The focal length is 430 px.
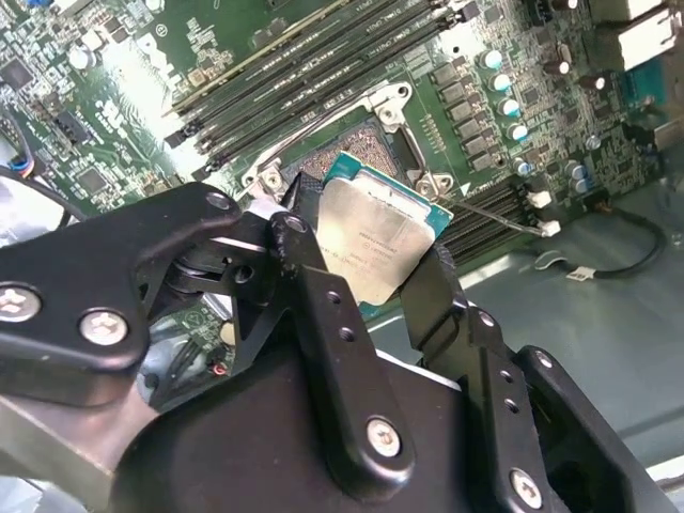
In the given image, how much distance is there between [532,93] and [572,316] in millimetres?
117

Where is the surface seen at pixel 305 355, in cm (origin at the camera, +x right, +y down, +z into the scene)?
(-0.7, 1.9, 7.9)

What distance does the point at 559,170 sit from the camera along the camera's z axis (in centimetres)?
24.2

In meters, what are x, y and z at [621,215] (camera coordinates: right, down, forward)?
(0.155, -0.021, 0.231)

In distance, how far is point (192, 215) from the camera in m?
0.10

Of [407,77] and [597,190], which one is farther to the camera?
[597,190]

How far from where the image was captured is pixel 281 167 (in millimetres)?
230

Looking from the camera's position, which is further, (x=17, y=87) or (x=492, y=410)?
(x=17, y=87)

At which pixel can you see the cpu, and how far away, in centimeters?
(376, 241), 14.9 centimeters

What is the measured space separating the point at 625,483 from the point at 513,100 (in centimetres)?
18.3

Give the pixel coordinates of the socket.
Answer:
(372, 141)

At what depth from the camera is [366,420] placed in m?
0.07

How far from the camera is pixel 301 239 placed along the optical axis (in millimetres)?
110

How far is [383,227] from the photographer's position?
0.479 feet

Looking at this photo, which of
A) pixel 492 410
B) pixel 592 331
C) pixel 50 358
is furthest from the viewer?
pixel 592 331

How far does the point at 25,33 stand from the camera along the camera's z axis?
197mm

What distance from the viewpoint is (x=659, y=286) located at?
0.19 meters

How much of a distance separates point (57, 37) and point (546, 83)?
24.4 centimetres

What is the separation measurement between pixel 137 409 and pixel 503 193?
22.7 centimetres
